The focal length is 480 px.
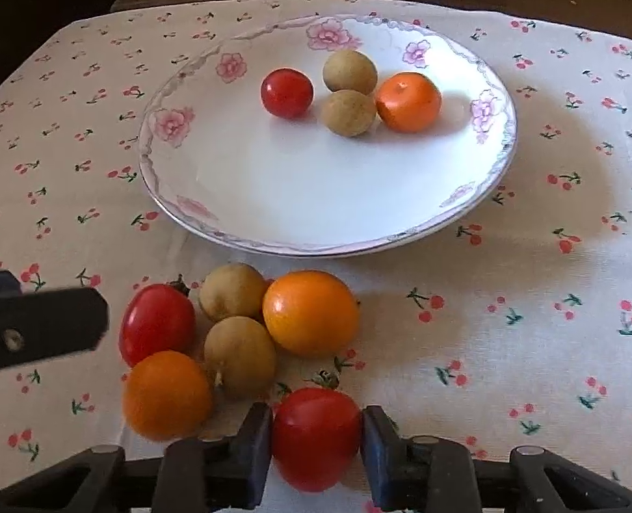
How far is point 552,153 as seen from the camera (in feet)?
0.794

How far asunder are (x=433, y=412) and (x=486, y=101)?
0.157m

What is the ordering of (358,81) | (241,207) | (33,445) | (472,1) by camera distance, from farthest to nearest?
(472,1) > (358,81) > (241,207) > (33,445)

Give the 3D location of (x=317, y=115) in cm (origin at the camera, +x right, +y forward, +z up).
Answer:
(0.1, 26.4, 7.9)

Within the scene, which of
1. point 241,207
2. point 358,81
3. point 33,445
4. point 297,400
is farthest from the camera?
point 358,81

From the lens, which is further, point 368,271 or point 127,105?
point 127,105

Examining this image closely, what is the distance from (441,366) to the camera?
18.3cm

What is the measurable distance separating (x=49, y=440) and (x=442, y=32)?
346mm

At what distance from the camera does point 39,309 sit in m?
0.116

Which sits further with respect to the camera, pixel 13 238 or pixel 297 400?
pixel 13 238

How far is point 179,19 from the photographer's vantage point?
37.0cm

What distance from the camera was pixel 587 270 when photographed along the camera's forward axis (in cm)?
19.9

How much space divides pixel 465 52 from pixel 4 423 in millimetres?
305

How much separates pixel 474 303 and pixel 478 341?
0.018 meters

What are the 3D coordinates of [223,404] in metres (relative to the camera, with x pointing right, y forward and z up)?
(-0.037, 0.182, -0.058)

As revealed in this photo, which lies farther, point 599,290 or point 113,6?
point 113,6

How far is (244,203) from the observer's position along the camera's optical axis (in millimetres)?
231

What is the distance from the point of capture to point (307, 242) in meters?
0.209

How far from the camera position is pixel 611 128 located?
0.820ft

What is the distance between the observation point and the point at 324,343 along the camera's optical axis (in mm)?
174

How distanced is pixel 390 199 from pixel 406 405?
9.6 centimetres

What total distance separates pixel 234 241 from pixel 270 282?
0.028 m

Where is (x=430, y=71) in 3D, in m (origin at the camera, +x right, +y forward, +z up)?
(0.066, 0.263, 0.109)
